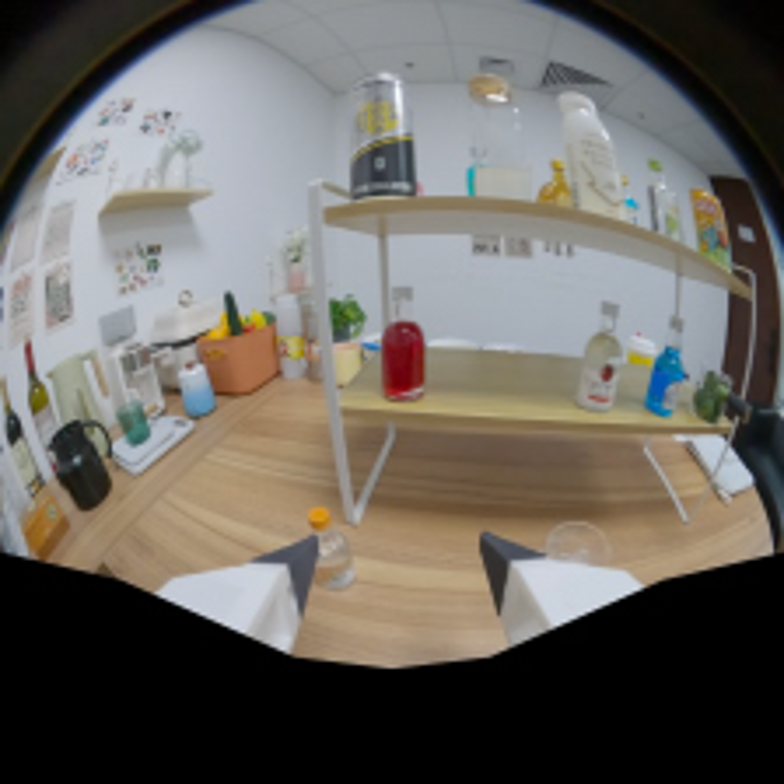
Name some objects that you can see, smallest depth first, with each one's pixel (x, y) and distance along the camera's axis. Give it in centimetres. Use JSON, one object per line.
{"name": "white bottle", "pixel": [603, 355], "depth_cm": 21.2}
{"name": "clear glass bowl", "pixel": [575, 540], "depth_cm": 22.1}
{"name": "clear bottle with orange cap", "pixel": [334, 565], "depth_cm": 23.6}
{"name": "red liquid bottle", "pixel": [404, 341], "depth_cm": 25.1}
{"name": "two-tier wooden shelf", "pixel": [467, 390], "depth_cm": 29.2}
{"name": "blue and white bottle", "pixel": [197, 393], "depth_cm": 57.8}
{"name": "orange storage basket", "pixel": [236, 365], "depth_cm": 65.1}
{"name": "white bottle", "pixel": [288, 316], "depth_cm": 71.1}

